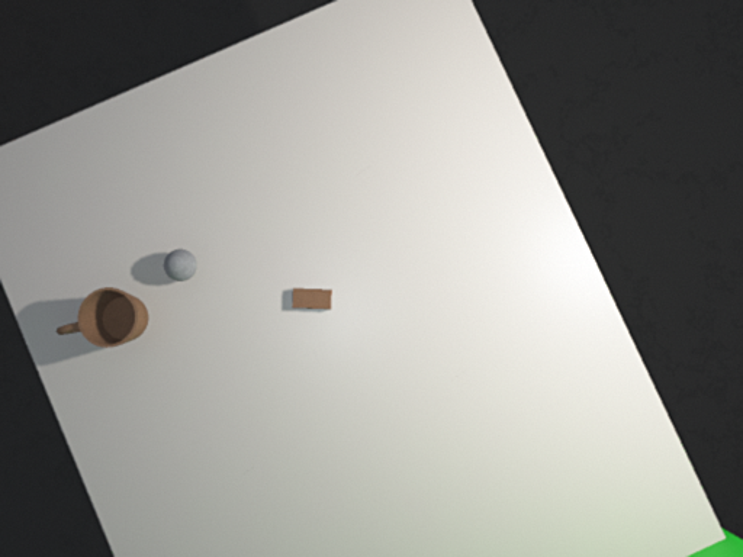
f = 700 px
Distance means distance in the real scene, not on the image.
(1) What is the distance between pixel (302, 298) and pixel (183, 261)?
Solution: about 161 millimeters
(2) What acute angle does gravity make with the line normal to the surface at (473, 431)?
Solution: about 0°
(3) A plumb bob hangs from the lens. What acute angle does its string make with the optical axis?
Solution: about 4°
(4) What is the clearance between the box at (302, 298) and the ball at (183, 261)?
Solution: about 130 millimeters
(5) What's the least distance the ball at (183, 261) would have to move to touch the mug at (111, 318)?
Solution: about 49 millimeters
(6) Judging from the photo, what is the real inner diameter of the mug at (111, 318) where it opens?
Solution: about 69 millimeters
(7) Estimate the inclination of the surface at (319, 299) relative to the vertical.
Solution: about 90°
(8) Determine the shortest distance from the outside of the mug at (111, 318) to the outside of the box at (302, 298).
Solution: about 192 millimeters
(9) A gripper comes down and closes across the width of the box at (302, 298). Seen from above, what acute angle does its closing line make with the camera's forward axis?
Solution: about 2°
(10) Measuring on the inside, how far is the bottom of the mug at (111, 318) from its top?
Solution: about 57 millimeters
